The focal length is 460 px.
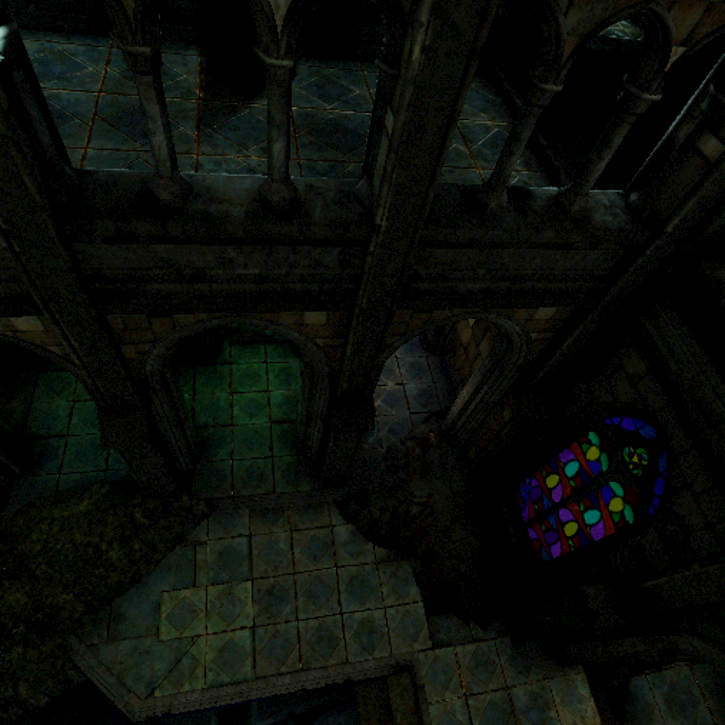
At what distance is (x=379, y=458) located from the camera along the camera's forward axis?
981 centimetres

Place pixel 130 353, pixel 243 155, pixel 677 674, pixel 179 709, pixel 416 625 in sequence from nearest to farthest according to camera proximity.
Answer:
pixel 130 353 < pixel 243 155 < pixel 179 709 < pixel 416 625 < pixel 677 674

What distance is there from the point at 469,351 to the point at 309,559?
18.2 ft

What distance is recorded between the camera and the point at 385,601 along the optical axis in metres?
8.38

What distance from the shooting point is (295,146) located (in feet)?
22.3

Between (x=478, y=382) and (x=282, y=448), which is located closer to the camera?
(x=478, y=382)

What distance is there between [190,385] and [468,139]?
7.32 meters

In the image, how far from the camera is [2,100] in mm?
3252

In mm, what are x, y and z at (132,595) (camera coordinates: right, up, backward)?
(-4060, -4108, -7739)

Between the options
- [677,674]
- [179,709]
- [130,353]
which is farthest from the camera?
[677,674]

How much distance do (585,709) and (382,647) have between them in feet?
12.5

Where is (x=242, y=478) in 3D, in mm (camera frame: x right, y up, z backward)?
(-2443, -2357, -9092)

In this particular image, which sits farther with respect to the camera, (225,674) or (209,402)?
(209,402)

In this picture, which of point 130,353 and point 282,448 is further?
point 282,448

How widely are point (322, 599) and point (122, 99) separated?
876 centimetres

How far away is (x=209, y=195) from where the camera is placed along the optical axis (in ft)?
14.4

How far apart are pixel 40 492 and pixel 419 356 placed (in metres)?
8.56

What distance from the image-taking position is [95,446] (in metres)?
8.98

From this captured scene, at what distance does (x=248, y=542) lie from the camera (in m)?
8.54

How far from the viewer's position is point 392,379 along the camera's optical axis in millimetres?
11064

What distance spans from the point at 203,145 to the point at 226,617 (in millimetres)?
7601

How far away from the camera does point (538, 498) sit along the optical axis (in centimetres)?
1024

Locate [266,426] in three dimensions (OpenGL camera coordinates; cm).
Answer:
(-210, -141, -985)
